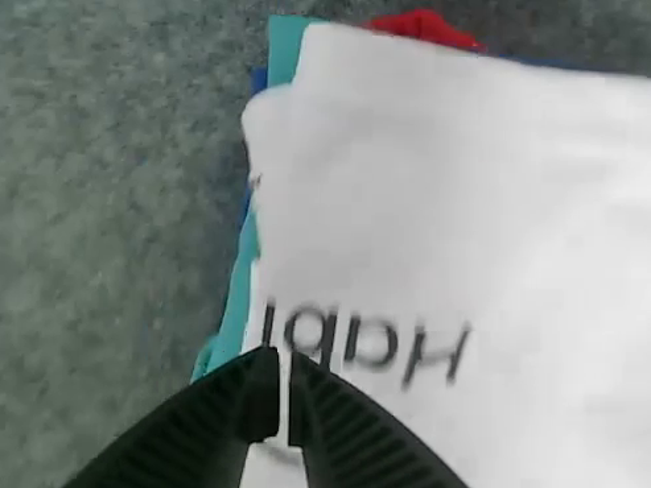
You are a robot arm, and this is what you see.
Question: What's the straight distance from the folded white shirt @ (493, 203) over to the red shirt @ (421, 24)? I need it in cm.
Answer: 8.9 centimetres

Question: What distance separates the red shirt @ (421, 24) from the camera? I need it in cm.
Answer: 20.9 centimetres

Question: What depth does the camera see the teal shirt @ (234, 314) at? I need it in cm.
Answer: 17.7 centimetres

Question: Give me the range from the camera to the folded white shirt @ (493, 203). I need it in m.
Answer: 0.148 metres

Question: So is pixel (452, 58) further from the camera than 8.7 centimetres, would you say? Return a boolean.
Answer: True

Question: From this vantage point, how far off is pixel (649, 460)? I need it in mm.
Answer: 150 millimetres

